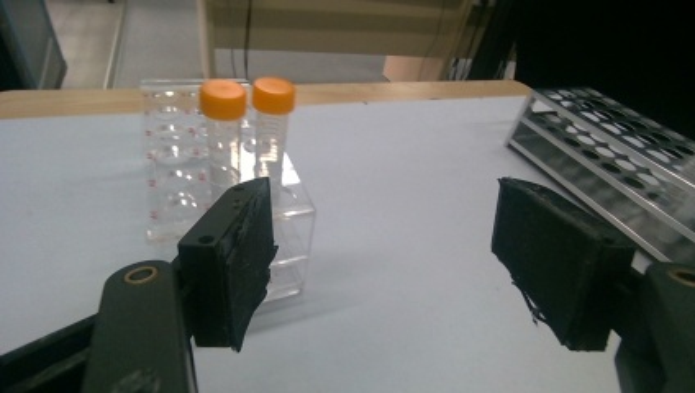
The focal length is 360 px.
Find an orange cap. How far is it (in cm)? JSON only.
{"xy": [223, 94], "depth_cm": 15.8}
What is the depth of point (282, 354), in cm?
19.4
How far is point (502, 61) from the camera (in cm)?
146.5
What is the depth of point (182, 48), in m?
2.18
